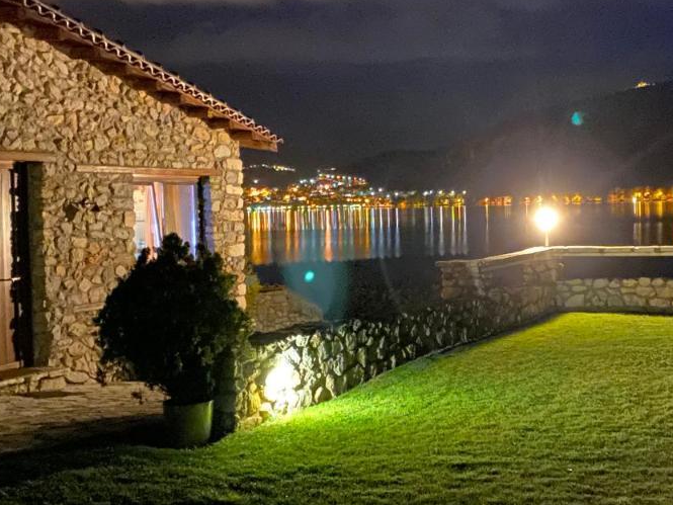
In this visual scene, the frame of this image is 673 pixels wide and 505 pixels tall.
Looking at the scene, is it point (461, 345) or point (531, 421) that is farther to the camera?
point (461, 345)

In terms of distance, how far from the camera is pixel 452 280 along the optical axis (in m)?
17.4

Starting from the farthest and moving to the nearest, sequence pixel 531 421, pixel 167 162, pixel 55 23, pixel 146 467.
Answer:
pixel 167 162
pixel 55 23
pixel 531 421
pixel 146 467

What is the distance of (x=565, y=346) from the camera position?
13661 mm

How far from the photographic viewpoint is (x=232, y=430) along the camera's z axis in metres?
8.67

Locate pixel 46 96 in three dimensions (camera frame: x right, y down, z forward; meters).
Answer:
(-3.74, -2.03, 11.61)

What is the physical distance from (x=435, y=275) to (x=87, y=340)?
1297 inches

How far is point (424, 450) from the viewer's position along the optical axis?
7779mm

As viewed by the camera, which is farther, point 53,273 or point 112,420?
point 53,273

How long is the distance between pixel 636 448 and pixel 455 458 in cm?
166

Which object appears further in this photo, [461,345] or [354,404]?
[461,345]

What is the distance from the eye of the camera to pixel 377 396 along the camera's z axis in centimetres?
1054

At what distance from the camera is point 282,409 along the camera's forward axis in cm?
964

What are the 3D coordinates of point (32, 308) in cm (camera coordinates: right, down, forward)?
(-393, 72, 1173)

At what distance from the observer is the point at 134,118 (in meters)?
13.1

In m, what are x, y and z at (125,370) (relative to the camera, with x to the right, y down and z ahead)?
(-1.95, 1.11, 8.32)

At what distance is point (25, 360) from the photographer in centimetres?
1176

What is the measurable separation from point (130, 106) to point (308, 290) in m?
26.2

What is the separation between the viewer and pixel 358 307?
101 feet

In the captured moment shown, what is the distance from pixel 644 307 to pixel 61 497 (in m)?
14.3

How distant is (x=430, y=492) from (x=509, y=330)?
987 cm

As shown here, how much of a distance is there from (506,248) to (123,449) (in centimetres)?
6661

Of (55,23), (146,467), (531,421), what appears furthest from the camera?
(55,23)
